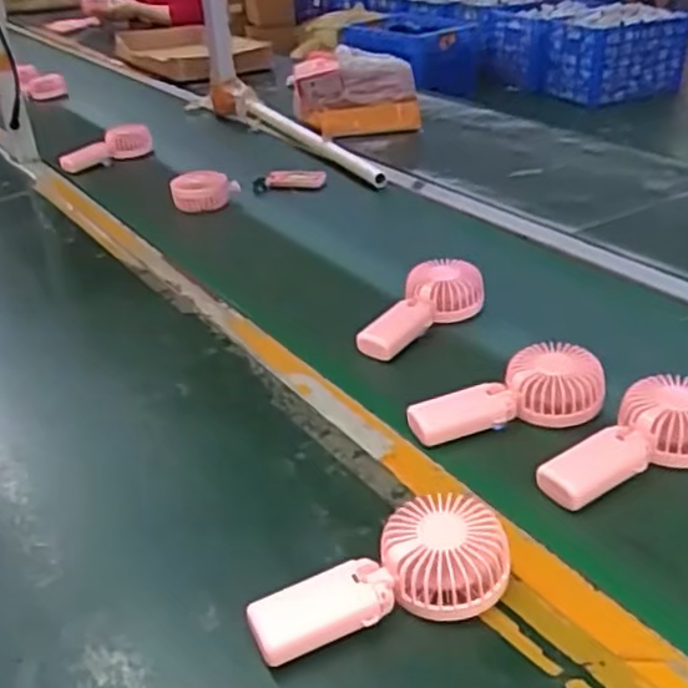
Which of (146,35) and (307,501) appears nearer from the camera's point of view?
(307,501)

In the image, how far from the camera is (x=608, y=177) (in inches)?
49.01

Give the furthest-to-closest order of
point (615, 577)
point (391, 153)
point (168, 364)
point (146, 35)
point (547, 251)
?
point (146, 35) > point (391, 153) > point (547, 251) > point (168, 364) > point (615, 577)

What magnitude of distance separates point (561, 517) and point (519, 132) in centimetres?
101.0

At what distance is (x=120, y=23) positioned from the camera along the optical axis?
91.23 inches

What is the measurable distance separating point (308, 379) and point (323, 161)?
664 millimetres

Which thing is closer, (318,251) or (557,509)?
(557,509)

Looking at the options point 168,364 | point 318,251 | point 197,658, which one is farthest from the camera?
point 318,251

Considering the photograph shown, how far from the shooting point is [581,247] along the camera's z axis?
1.023 meters

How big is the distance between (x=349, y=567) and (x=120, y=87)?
5.612ft

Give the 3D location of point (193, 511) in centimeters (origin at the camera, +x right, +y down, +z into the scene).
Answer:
(-12.1, 13.5, 62.7)

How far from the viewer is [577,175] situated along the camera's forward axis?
1261 mm

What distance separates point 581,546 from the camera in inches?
24.02

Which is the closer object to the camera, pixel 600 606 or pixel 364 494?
pixel 600 606

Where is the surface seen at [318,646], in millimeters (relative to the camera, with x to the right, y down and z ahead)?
(-17, 196, 503)

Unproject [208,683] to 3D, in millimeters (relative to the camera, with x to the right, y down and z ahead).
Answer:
(-87, 217, 494)

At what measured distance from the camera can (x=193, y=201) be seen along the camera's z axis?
1.172 m

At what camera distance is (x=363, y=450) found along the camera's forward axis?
684 millimetres

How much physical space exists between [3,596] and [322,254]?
2.221 ft

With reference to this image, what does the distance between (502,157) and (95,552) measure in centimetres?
100.2

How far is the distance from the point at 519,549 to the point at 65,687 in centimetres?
32.7

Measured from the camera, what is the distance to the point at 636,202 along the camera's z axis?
3.819ft

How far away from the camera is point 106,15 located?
234.3cm
